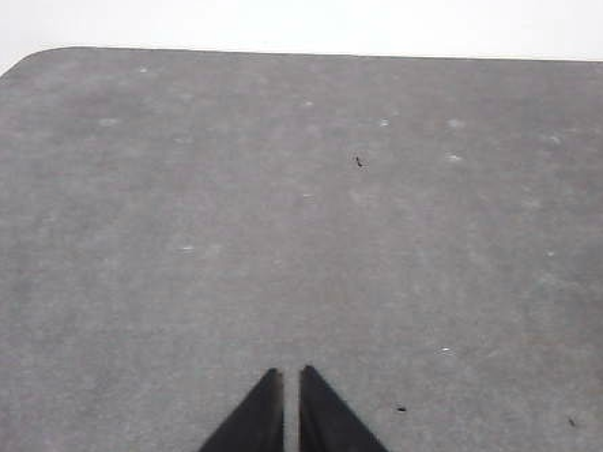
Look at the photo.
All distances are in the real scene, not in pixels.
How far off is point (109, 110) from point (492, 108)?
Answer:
approximately 35.2 centimeters
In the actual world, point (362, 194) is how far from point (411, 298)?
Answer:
approximately 11.9 centimeters
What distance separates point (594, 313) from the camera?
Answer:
approximately 33.4 centimeters
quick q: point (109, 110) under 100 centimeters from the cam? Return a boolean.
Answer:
true
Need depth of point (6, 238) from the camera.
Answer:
approximately 37.6 centimeters
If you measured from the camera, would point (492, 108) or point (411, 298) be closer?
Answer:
point (411, 298)
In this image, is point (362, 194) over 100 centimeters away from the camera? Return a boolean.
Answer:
false
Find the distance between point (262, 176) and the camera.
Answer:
approximately 45.6 centimeters
